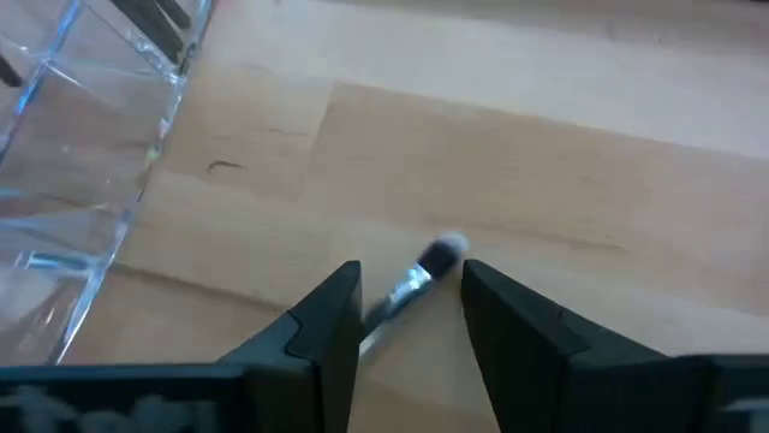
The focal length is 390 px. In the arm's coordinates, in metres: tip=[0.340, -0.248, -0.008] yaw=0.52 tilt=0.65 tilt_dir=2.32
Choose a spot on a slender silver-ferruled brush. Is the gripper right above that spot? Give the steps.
Slender silver-ferruled brush: at (441, 256)
Going straight down, the gripper lands at: (419, 279)
Offset right in the image ≈ 0.006 m
Offset up in the image ≈ 0.006 m
Image right, in the arm's axes = (cos(yaw), sin(yaw)) = (cos(0.52), sin(0.52)) = (0.868, 0.497)
Image up, in the arm's axes = (-sin(yaw), cos(yaw)) = (-0.497, 0.868)
Move = offset right * image right + offset up * image up = 0.006 * (0.868, 0.497) + 0.006 * (-0.497, 0.868) = (0.002, 0.008) m
Target = tip + move = (0.340, -0.248) + (0.002, 0.008) = (0.342, -0.240) m
Distance to move = sqrt(0.002^2 + 0.008^2) = 0.008 m
Lined up (within 0.02 m)? 0.008 < 0.02, so yes
